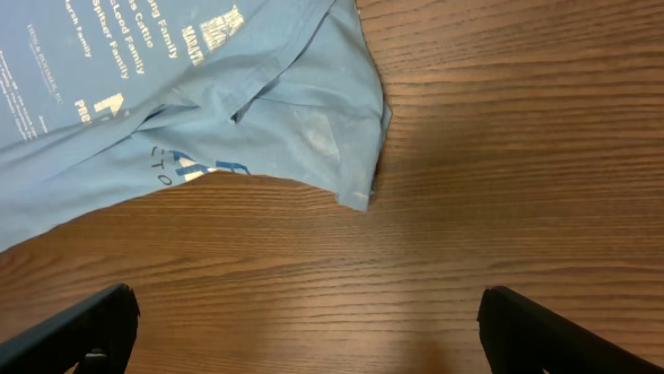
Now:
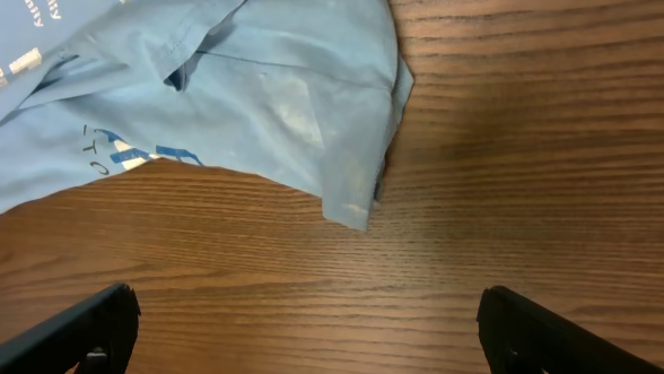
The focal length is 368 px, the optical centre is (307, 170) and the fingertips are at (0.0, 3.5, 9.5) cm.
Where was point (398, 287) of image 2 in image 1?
[377, 260]
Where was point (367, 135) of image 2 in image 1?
[367, 147]
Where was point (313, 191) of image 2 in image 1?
[329, 188]
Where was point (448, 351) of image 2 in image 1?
[412, 305]
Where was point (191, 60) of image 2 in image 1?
[248, 103]
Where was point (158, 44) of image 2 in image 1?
[227, 93]
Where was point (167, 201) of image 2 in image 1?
[208, 206]
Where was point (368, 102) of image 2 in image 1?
[367, 127]
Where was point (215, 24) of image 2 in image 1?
[269, 81]
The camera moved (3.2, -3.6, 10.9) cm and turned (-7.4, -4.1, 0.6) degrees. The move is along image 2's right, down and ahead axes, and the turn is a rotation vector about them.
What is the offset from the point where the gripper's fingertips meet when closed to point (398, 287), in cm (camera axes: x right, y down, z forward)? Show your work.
In image 1: (377, 260)
Lens distortion: small
With the camera's turn undone = (377, 260) rotated by (7.4, 4.1, -0.6) degrees = (404, 211)
Shift in y = 211 - 287 = -76 px
Pixels from centre = 211 - 170 = 41 px
Depth = (focal length × move down - pixels from centre × move ahead) / shift = (368 × (-3.6) - 41 × 10.9) / (-76) = (-1324.8 - 446.9) / (-76) = -1771.7 / (-76) = 23.3 cm
Right of the camera = (x - centre x) × depth / focal length = (398 - 307) × 23.3 / 368 = 5.8 cm
Down from the camera = (y - centre y) × depth / focal length = (287 - 170) × 23.3 / 368 = 7.4 cm
Offset = (right, down, depth) - fingertips = (5.8, 7.4, 23.3) - (0.0, 3.5, 9.5) = (5.8, 3.9, 13.8) cm
Between the fingers? no
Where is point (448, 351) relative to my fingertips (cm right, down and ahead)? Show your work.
In image 1: (412, 305)
Lens distortion: small
With the camera's turn undone = (412, 305) rotated by (7.4, 4.1, -0.6) degrees = (438, 254)
Shift in y = 254 - 351 = -97 px
Pixels from centre = 254 - 170 = 84 px
Depth = (focal length × move down - pixels from centre × move ahead) / shift = (368 × (-3.6) - 84 × 10.9) / (-97) = (-1324.8 - 915.6) / (-97) = -2240.4 / (-97) = 23.1 cm
Right of the camera ≈ 9.0 cm
Down from the camera ≈ 11.5 cm
Offset = (right, down, depth) - fingertips = (9.0, 11.5, 23.1) - (0.0, 3.5, 9.5) = (9.0, 8.0, 13.6) cm
Between the fingers? no
